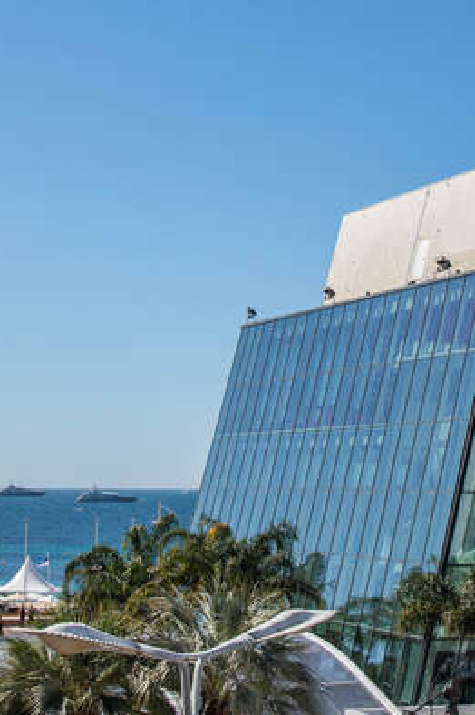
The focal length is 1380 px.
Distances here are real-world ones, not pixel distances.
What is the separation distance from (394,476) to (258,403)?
1345cm

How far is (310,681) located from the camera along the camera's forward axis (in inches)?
946

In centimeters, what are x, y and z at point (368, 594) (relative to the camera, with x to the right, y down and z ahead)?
(431, 774, 4531)

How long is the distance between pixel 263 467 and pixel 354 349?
762 centimetres

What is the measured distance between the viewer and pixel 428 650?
136 ft

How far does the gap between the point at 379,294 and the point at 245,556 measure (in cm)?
1254

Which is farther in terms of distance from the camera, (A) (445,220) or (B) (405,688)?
(A) (445,220)

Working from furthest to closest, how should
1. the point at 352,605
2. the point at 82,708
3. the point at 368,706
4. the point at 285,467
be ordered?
1. the point at 285,467
2. the point at 352,605
3. the point at 368,706
4. the point at 82,708

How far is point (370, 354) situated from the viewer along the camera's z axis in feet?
166

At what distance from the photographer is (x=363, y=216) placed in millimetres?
60966

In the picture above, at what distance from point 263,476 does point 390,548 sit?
40.2 ft

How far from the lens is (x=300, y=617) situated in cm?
1981

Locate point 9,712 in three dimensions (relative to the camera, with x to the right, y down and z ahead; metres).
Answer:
(-3.94, 6.15, 24.26)

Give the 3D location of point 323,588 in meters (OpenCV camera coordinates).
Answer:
(2.99, 8.01, 48.02)

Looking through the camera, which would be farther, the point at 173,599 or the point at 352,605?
the point at 352,605

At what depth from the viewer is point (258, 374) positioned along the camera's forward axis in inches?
2352

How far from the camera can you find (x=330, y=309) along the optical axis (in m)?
54.7

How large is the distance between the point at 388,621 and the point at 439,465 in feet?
17.0

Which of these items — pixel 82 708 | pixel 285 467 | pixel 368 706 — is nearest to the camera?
pixel 82 708

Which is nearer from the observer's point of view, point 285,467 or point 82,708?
point 82,708

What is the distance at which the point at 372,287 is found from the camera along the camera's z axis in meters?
58.0

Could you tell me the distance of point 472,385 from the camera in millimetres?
43101

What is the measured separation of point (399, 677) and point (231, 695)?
1989cm
